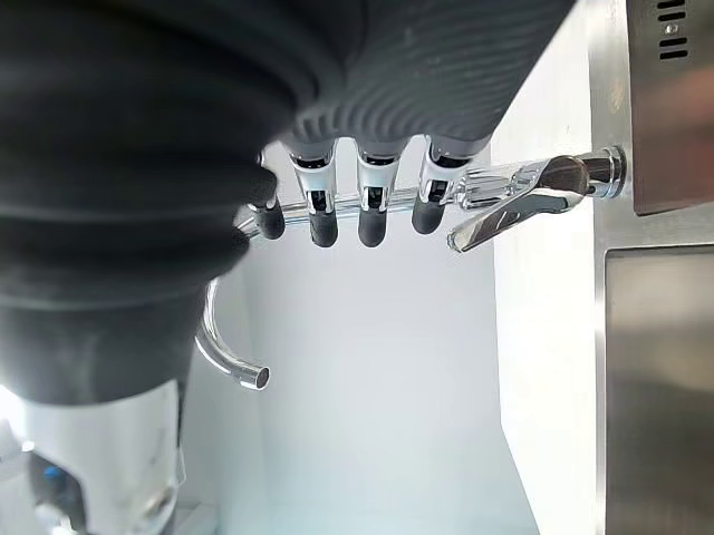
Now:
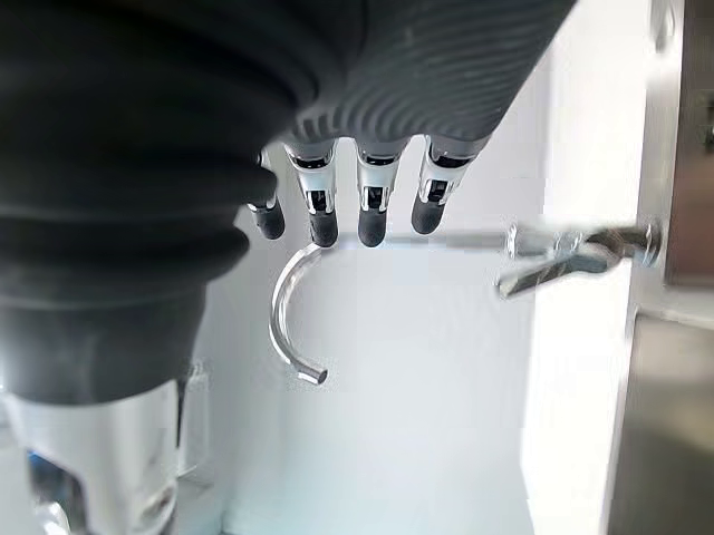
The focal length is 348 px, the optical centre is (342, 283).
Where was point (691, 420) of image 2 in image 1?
[677, 362]
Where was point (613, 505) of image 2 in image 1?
[606, 464]
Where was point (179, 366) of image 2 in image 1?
on the gripper
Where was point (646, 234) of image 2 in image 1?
[609, 160]
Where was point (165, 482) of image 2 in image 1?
on the gripper
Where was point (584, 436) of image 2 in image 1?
[565, 395]
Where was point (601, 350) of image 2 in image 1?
[572, 303]
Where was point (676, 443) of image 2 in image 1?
[665, 388]
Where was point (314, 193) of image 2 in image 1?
on the gripper
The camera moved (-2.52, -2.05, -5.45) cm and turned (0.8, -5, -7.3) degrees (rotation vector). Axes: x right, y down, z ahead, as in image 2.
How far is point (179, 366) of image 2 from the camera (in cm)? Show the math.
In image 1: it moves with the camera, so can't triangulate
Depth: about 6.3 cm
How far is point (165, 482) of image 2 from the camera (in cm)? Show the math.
In image 1: it moves with the camera, so can't triangulate
Depth: about 6.8 cm
